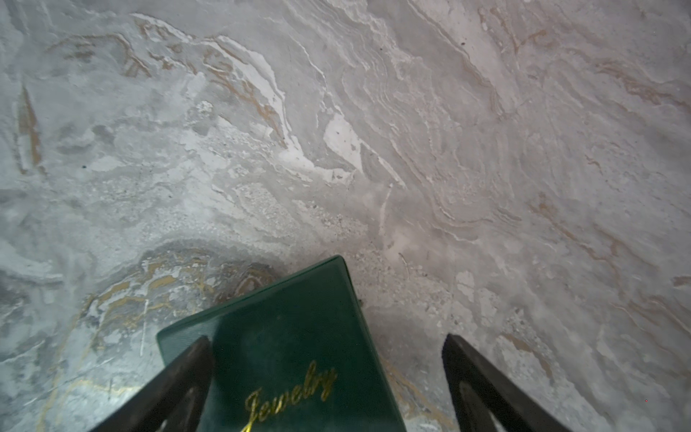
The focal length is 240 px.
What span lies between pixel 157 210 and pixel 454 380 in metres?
0.17

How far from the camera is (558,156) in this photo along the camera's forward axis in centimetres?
16.7

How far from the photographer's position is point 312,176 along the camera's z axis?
152 millimetres

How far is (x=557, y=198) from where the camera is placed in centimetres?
16.3

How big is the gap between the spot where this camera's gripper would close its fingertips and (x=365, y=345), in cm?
1.9

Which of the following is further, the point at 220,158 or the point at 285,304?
the point at 220,158

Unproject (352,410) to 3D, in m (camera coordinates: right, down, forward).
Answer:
(0.009, 0.078, 0.102)

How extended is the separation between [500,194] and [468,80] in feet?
0.26

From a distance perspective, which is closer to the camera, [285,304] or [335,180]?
[285,304]

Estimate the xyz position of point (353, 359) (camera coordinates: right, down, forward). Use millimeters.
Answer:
(10, 59, 105)

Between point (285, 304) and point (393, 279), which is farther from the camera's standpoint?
point (393, 279)

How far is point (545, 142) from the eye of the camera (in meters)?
0.17

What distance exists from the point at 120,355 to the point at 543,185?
275 mm

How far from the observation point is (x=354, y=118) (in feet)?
0.52

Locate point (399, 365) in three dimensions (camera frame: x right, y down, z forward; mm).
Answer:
(39, 83, 140)

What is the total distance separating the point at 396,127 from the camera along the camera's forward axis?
16.1cm

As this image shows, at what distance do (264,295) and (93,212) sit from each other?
119 mm

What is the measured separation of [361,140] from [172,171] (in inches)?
4.64

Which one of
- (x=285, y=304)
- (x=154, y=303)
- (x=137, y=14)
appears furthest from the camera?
(x=137, y=14)

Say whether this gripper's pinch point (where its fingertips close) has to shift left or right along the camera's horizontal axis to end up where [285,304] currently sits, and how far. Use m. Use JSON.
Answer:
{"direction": "left", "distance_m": 0.021}

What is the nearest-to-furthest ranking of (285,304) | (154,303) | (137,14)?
(285,304), (154,303), (137,14)

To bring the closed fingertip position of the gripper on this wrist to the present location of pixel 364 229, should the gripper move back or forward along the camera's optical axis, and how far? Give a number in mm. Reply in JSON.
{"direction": "forward", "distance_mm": 55}

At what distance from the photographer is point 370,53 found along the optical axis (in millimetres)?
167

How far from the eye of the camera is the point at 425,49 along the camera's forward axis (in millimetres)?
171

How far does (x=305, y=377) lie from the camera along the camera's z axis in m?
0.10

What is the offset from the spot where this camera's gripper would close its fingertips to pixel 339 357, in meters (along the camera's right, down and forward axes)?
(0.003, 0.008, 0.009)

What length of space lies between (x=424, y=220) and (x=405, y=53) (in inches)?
4.33
